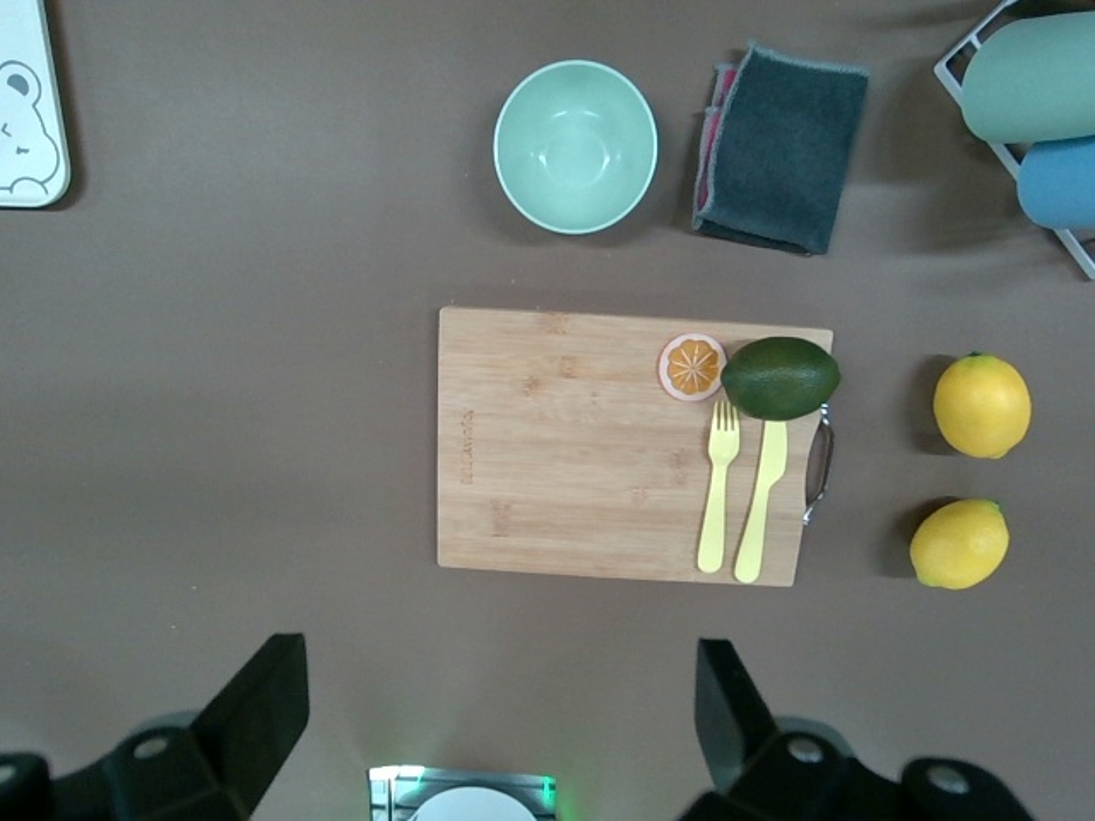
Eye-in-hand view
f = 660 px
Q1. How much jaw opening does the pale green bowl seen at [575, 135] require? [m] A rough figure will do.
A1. It's about 0.12 m across.

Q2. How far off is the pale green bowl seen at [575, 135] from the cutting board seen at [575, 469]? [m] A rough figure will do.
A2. approx 0.27 m

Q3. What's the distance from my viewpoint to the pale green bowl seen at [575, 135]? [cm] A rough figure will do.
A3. Approximately 51 cm.

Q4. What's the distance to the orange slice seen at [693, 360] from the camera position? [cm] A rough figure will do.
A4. Somewhere near 55 cm.

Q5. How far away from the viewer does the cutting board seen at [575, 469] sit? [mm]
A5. I'd say 582 mm.

